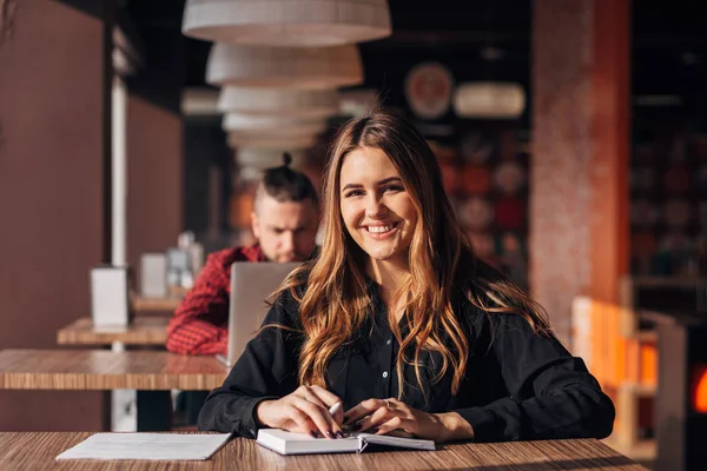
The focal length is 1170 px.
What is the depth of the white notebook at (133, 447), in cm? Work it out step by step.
Edge pixels: (72, 446), (223, 446)
Physical size ≈ 29.5 cm
Size in the image = 223 - 72 = 151 px
Distance = focal length · physical size / size in the image = 1170 · 29.5 / 151 = 228.6 cm
